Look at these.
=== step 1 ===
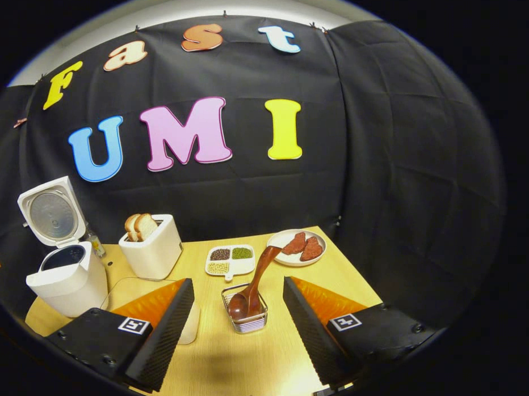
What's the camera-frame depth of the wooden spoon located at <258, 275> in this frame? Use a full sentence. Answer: The distance between the camera and the wooden spoon located at <258, 275> comes out to 12.7 inches.
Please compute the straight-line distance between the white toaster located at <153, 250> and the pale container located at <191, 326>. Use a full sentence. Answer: A string stretched from the white toaster located at <153, 250> to the pale container located at <191, 326> would measure 10.8 inches.
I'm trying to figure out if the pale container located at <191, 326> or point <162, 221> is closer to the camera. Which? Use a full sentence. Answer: Looking at the pale container located at <191, 326> and point <162, 221>, what sits nearer the lens is the pale container located at <191, 326>.
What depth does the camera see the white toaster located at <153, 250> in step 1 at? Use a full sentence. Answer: The white toaster located at <153, 250> in step 1 sits 17.0 inches from the camera.
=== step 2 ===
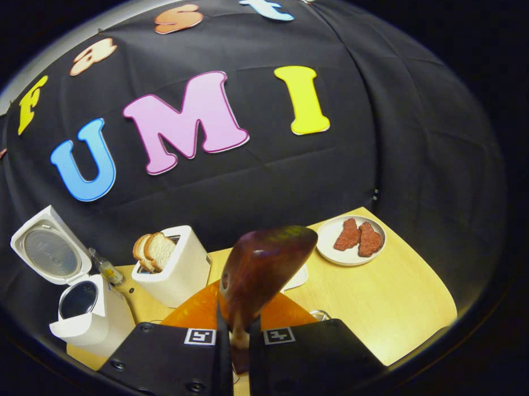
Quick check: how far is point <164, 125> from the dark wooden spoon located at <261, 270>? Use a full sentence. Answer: The distance from point <164, 125> to the dark wooden spoon located at <261, 270> is 24.3 inches.
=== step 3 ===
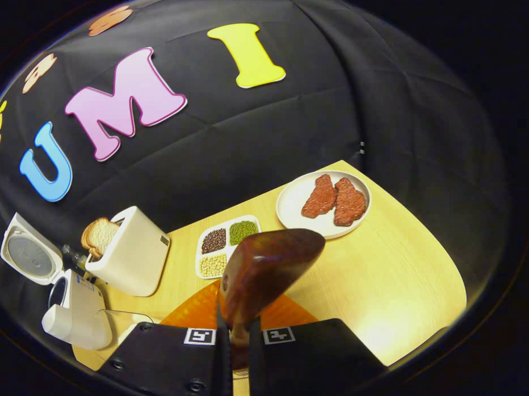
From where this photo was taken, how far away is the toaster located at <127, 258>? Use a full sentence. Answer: The image puts the toaster located at <127, 258> at a depth of 12.0 inches.
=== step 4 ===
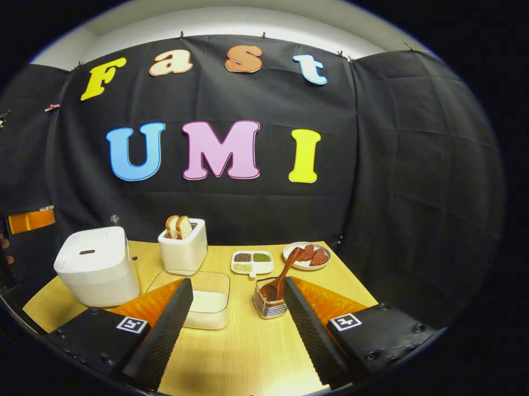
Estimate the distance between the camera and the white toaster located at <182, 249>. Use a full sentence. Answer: The distance between the lens and the white toaster located at <182, 249> is 20.9 inches.
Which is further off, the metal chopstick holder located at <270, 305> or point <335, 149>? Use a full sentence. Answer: In terms of distance to the camera, between the metal chopstick holder located at <270, 305> and point <335, 149> the larger belongs to point <335, 149>.
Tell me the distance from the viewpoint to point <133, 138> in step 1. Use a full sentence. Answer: The distance between the camera and point <133, 138> in step 1 comes out to 23.3 inches.
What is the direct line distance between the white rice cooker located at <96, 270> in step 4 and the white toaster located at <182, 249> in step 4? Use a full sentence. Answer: The distance separating the white rice cooker located at <96, 270> in step 4 and the white toaster located at <182, 249> in step 4 is roughly 11.8 inches.
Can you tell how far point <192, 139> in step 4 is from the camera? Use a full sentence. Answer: Seen from the camera, point <192, 139> in step 4 lies at a depth of 30.8 inches.
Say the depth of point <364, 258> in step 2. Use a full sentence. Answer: Point <364, 258> in step 2 appears at a camera distance of 15.6 inches.
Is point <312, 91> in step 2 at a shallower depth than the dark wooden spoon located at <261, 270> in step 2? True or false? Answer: false
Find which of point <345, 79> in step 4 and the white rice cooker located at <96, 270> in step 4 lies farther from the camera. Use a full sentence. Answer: From the camera's viewpoint, the farther of point <345, 79> in step 4 and the white rice cooker located at <96, 270> in step 4 is point <345, 79> in step 4.
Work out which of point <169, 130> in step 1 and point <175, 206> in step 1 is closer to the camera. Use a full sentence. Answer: Of point <169, 130> in step 1 and point <175, 206> in step 1, the shallower in depth is point <169, 130> in step 1.
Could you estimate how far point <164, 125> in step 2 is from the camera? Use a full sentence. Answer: The distance from the camera to point <164, 125> in step 2 is 19.3 inches.
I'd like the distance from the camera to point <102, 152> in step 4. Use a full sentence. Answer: The camera is separated from point <102, 152> in step 4 by 23.9 inches.
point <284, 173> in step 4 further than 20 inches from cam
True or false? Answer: true
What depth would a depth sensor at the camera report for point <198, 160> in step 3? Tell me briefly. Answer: The camera depth at point <198, 160> in step 3 is 20.4 inches.
